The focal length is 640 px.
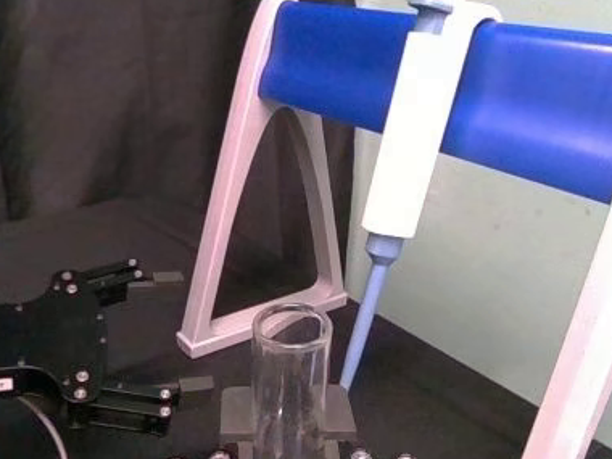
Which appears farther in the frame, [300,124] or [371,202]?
[300,124]

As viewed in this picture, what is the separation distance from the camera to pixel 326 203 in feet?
1.76

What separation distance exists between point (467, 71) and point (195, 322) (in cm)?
28.6

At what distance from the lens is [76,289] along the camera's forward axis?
34.6cm

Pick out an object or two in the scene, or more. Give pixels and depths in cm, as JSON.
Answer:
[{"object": "test tube", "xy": [287, 422], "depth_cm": 14.5}]

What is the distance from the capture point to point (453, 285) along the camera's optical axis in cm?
88.7

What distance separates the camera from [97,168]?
0.76 m

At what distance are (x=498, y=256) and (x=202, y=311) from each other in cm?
45.3

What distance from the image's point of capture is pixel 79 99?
708 millimetres

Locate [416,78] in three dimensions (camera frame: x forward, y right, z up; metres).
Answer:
(0.311, 0.053, 0.073)

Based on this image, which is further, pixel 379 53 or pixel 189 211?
pixel 189 211

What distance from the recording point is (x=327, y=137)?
0.88m

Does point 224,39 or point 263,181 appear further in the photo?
point 263,181

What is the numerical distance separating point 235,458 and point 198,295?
14.13 inches

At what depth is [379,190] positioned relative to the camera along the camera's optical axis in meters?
0.33

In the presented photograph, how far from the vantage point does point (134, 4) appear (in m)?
0.71

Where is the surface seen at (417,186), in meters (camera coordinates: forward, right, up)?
(0.329, 0.056, 0.022)

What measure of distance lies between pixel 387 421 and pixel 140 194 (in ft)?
1.55
